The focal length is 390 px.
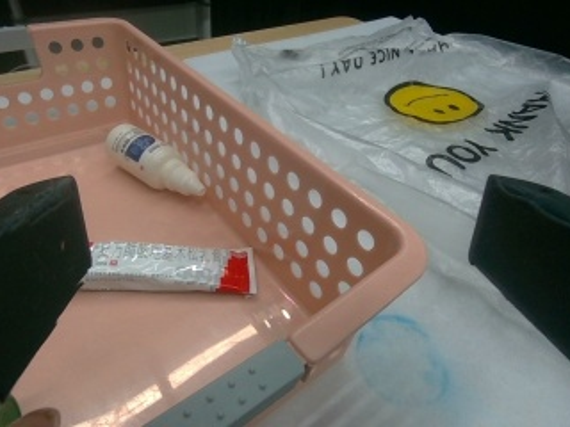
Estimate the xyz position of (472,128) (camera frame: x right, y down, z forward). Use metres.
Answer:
(0.177, -0.080, 0.377)

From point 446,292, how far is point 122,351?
0.582 ft

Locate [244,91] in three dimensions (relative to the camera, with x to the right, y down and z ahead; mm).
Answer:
(-41, -123, 388)

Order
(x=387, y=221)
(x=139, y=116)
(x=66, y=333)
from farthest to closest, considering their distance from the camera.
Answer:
1. (x=139, y=116)
2. (x=66, y=333)
3. (x=387, y=221)

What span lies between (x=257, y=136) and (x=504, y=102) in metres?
0.35

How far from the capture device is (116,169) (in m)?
0.28

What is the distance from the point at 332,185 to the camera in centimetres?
16.2

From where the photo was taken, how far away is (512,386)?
0.19 m

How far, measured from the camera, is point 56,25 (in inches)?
10.18

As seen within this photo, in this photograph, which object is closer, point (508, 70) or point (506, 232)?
point (506, 232)

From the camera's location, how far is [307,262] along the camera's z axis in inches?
7.53

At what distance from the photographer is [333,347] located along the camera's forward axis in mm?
105

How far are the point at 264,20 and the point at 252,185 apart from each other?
187.2cm

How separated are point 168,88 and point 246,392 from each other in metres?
0.21

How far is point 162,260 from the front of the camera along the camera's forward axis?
0.20 m

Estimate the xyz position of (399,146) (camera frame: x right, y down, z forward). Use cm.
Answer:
(9.9, -5.8, 34.1)

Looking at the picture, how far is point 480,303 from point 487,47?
0.41 m

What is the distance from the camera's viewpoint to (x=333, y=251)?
0.567ft

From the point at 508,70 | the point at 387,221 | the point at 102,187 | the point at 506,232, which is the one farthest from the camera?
the point at 508,70

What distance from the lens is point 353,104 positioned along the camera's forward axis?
392 mm

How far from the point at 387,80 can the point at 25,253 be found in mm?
441

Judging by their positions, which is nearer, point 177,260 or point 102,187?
point 177,260

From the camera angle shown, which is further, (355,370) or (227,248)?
(227,248)
